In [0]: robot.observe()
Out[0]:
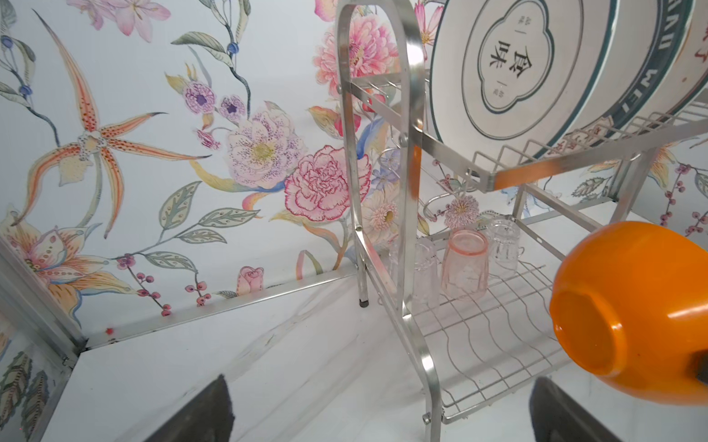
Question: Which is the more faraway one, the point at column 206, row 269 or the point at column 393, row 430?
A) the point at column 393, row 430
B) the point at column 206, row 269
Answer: B)

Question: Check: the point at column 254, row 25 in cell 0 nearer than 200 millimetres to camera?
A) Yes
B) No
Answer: B)

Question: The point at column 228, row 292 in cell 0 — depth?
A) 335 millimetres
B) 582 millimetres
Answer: B)

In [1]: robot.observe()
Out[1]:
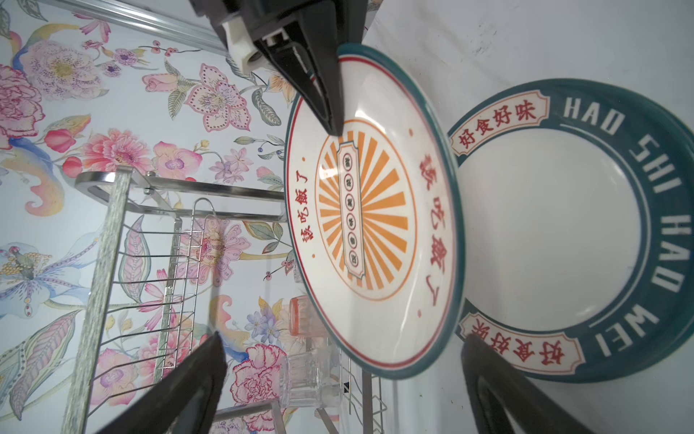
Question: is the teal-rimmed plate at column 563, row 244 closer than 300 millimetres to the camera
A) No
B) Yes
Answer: B)

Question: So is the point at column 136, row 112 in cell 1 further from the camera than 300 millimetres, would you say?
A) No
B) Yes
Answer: B)

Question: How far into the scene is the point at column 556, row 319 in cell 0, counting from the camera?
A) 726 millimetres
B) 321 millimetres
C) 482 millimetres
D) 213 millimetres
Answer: D)

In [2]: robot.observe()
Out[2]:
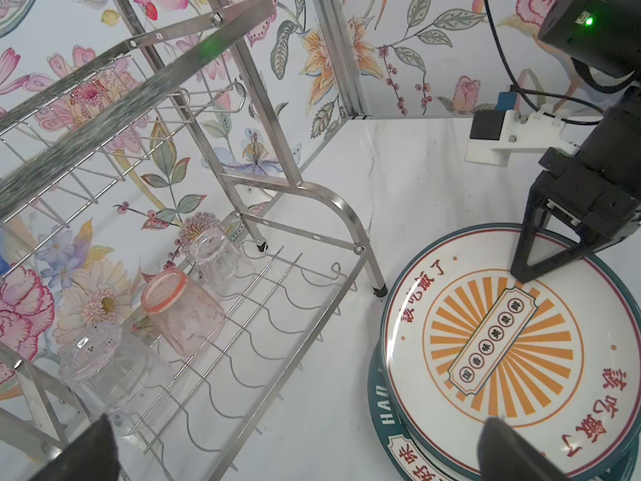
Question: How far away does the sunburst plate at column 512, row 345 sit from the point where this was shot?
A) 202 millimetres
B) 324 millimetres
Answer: B)

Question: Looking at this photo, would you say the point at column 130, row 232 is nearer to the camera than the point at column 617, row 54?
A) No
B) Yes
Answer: A)

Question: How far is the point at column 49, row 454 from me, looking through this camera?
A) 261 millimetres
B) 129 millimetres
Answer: A)

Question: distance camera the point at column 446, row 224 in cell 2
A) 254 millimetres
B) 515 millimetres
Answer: B)

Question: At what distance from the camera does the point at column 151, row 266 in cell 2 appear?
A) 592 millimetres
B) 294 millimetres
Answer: A)

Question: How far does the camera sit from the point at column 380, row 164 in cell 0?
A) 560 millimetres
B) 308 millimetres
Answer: A)

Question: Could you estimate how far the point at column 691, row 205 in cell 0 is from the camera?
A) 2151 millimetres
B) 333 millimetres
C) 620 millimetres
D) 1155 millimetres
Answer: C)

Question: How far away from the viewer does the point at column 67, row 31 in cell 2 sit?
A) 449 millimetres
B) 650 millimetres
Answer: A)

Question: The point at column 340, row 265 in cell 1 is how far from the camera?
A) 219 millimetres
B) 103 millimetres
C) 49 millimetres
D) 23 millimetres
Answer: A)

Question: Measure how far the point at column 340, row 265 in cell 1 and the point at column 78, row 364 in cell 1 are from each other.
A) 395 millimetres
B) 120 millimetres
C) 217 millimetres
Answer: C)

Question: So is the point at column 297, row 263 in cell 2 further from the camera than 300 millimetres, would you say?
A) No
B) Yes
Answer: B)

